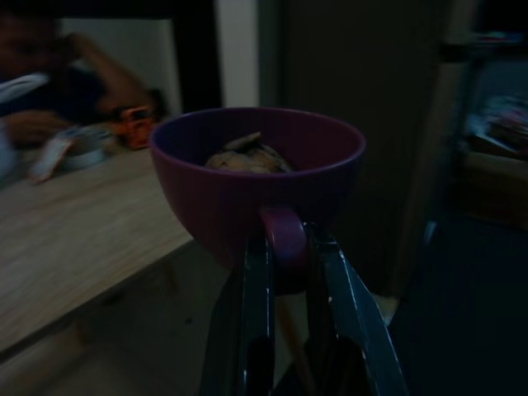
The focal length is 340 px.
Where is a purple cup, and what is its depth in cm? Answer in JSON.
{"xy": [223, 206], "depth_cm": 11.1}
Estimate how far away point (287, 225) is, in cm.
9.7
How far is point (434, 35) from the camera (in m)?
0.87
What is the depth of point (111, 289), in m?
0.38
